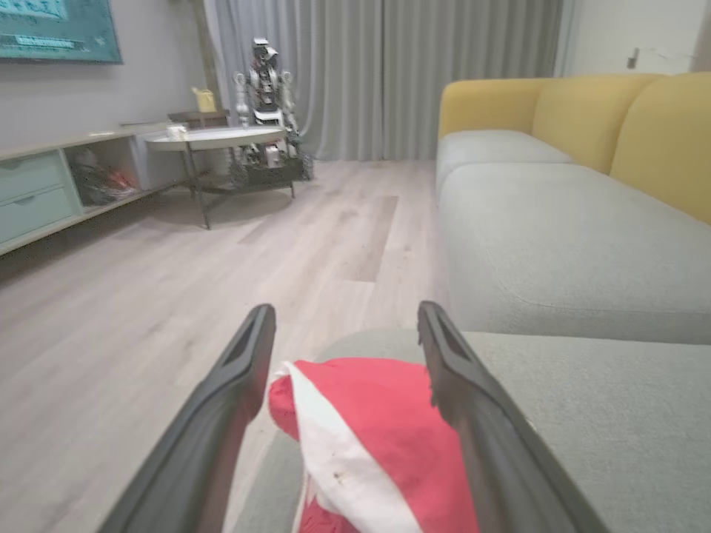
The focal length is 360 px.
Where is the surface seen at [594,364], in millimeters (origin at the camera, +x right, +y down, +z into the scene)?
(256, 105, 386)

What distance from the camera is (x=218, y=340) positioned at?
106.8cm

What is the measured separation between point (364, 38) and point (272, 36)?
0.891 metres

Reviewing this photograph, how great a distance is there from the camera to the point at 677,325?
0.541m

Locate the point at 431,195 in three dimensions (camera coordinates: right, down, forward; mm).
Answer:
(504, -470, 2453)

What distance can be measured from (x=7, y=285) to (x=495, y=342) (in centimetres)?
193.3

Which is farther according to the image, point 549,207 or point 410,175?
point 410,175

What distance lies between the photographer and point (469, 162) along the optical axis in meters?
1.611

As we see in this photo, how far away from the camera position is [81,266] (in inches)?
62.90

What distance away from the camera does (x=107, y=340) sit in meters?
1.080

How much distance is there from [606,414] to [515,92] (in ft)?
8.766

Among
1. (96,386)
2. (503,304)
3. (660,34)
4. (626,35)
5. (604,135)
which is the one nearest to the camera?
(503,304)

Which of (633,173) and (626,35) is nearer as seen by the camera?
(633,173)

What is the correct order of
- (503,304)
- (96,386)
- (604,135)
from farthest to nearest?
(604,135)
(96,386)
(503,304)

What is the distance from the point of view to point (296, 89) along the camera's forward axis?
363.4 centimetres

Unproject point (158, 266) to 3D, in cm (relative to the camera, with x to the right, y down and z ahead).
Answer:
(-86.9, -0.2, 156.8)

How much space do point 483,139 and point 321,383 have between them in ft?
7.002

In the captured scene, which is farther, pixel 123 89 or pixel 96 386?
pixel 123 89

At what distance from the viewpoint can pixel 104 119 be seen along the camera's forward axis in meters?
2.222

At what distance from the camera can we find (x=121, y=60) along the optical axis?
7.420 ft

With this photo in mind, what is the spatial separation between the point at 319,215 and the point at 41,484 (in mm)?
1709

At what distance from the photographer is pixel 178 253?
66.39 inches

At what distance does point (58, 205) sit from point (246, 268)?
0.993 metres
